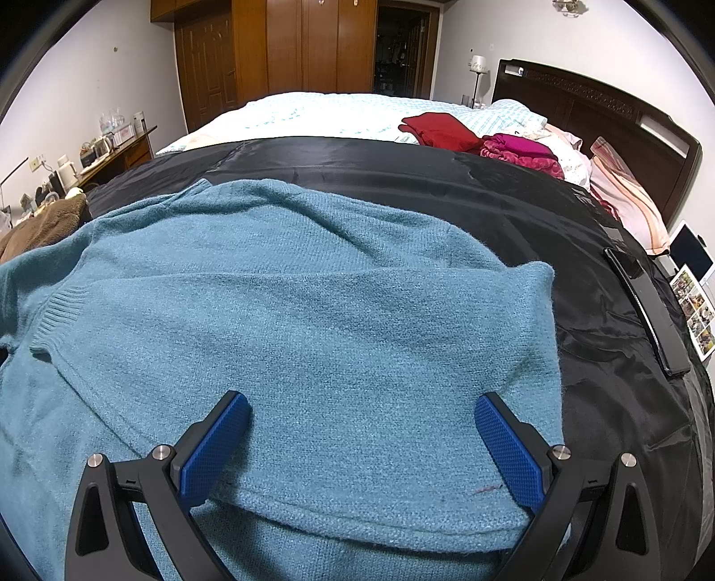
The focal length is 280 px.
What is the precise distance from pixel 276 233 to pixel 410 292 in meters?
0.112

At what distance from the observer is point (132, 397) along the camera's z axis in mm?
100

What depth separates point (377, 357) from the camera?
120 millimetres

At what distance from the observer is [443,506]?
0.076 m

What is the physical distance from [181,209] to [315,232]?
149 millimetres

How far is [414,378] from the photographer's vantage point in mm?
114

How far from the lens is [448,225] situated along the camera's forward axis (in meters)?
0.179

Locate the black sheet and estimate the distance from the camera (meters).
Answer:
(402, 178), 0.254 meters

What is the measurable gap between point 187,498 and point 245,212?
0.691 feet

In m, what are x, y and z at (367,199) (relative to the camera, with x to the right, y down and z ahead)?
(0.005, -0.101, 0.225)

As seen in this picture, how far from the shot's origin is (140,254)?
6.70 inches

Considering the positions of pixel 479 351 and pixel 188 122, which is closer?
pixel 479 351

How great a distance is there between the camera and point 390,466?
0.090 meters

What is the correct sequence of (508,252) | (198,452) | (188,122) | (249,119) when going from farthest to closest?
(188,122) > (249,119) > (508,252) > (198,452)

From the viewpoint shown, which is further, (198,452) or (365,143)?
(365,143)

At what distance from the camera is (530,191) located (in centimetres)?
27.7

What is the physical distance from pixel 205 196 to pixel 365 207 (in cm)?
15.3

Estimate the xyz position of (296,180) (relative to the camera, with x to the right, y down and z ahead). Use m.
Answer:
(-0.065, -0.134, 0.247)
